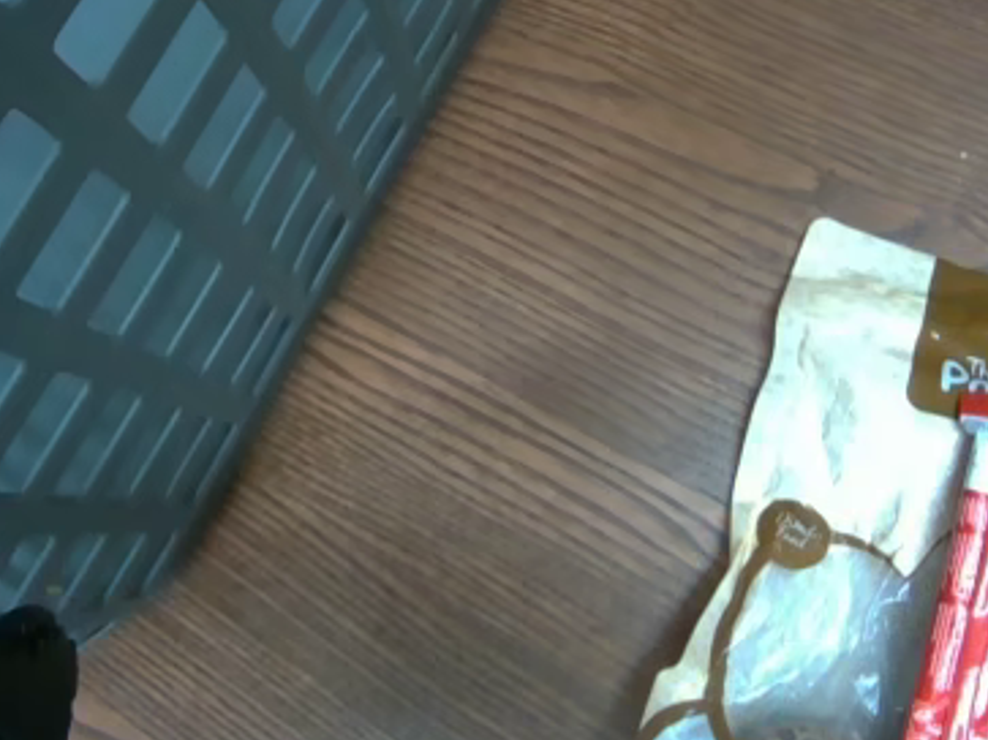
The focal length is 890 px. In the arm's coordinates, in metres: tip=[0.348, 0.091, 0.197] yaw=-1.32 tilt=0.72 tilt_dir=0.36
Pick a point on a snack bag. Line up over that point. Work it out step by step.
Snack bag: pixel (907, 330)
Going straight down, the gripper lands at: (580, 607)
Gap right in the image ≈ 0.109 m
Gap up in the image ≈ 0.090 m
Image right, in the arm's axes = (cos(yaw), sin(yaw)) = (cos(-1.32), sin(-1.32)) = (0.248, -0.969)
Image up, in the arm's axes = (-sin(yaw), cos(yaw)) = (0.969, 0.248)
Move = gap right × image right + gap up × image up = 0.109 × (0.248, -0.969) + 0.090 × (0.969, 0.248) = (0.114, -0.083) m
Goal = tip + move = (0.348, 0.091) + (0.114, -0.083) = (0.462, 0.008) m
Length of the move = √(0.114² + (-0.083)²) = 0.141 m
Lined up already (within 0.02 m)? 0.141 ≥ 0.02, so no
